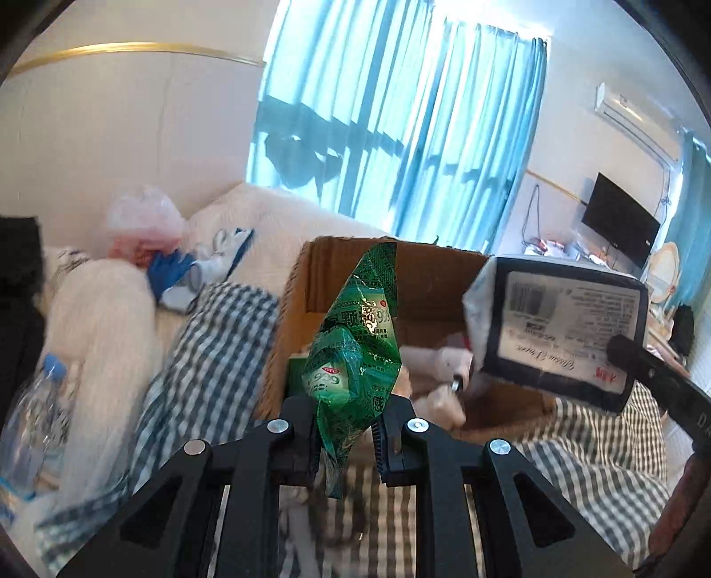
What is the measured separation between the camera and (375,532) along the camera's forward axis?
0.204 metres

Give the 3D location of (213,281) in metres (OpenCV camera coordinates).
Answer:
(-0.231, -0.038, 0.435)

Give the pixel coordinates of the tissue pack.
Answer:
[560,333]

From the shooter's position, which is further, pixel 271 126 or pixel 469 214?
pixel 469 214

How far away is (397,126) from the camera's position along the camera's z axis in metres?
1.375

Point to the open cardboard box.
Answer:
(296, 311)

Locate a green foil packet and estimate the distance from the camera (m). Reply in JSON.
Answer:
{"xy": [358, 351], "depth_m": 0.090}

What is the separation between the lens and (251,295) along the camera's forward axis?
41.0 cm

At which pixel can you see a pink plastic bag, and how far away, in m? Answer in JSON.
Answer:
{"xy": [142, 222], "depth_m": 0.397}

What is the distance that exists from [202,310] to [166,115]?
1.729ft

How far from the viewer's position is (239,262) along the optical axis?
1.573ft

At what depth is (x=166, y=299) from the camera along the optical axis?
39.0 cm

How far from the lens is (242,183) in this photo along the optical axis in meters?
0.763

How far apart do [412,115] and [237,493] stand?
6.189 ft

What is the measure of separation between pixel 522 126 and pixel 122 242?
7.426ft

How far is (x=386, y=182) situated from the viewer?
5.155 ft

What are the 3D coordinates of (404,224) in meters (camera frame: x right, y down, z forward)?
(0.438, -0.592, 1.980)

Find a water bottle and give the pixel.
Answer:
[36, 413]

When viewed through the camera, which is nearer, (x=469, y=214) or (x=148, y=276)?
(x=148, y=276)

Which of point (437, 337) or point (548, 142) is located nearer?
point (437, 337)

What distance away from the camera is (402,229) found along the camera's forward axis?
1.973m

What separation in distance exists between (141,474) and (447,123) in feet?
6.908
